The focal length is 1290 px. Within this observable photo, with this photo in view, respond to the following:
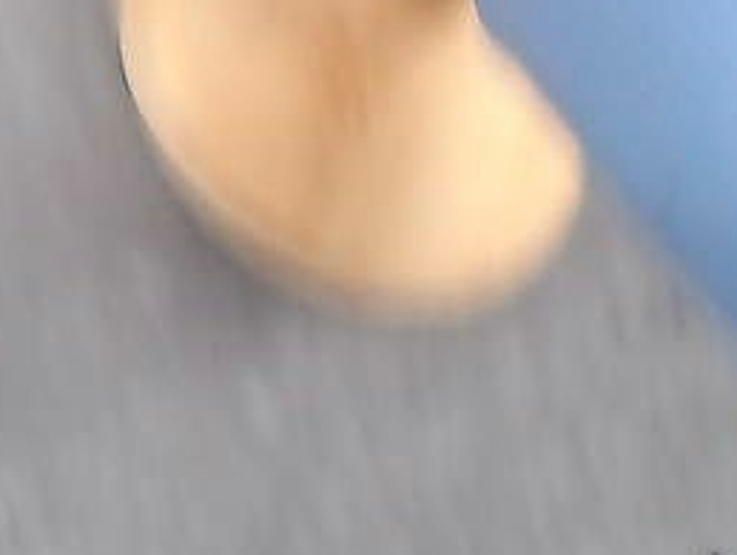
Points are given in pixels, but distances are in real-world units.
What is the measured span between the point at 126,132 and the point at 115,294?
0.047m

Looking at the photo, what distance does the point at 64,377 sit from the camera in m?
0.320

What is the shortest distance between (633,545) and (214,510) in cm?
12.7

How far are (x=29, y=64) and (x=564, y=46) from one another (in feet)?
0.544

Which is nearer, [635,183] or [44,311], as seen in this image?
[635,183]

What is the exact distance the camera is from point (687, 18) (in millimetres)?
222

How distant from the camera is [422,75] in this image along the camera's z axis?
1.243 ft

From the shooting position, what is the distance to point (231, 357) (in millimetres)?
341

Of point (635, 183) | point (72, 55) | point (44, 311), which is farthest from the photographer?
point (72, 55)

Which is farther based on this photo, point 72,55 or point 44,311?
point 72,55

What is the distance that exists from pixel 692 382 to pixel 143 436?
0.177 metres

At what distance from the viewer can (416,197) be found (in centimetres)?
36.6

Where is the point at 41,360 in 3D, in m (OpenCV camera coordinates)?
(-0.082, 0.021, 0.319)

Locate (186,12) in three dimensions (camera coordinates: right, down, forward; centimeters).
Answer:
(-5.0, -7.3, 35.6)

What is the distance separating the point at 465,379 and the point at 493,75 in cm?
9.3

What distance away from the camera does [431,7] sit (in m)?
0.346

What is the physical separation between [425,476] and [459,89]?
0.114m

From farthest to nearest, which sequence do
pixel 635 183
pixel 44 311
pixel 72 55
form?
pixel 72 55 → pixel 44 311 → pixel 635 183

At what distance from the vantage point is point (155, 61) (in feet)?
1.142

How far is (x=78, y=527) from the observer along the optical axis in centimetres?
31.0

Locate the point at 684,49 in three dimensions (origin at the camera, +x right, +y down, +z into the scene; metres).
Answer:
(0.053, -0.038, 0.222)

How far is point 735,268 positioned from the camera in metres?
0.218
